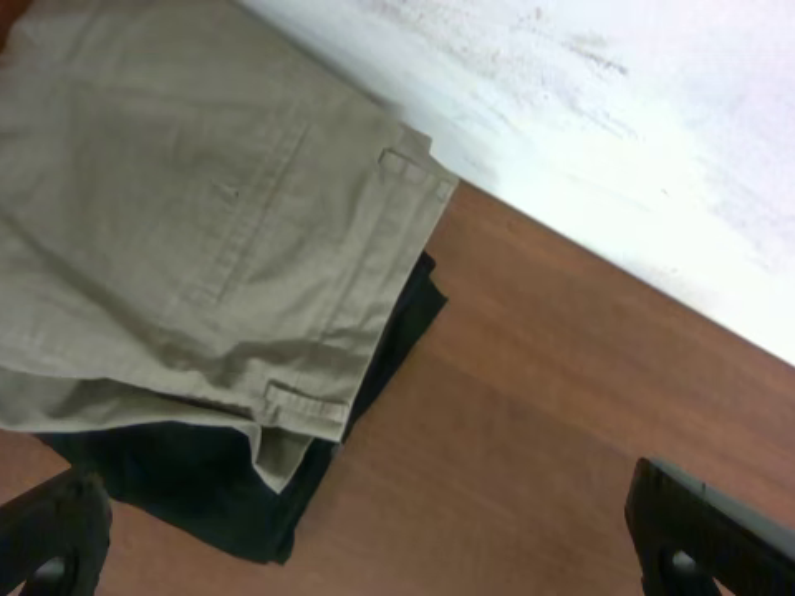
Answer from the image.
[INFO] fingertip plane to the black garment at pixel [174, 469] (millimetres): 182
[INFO] L/R of the black garment w.r.t. gripper: left
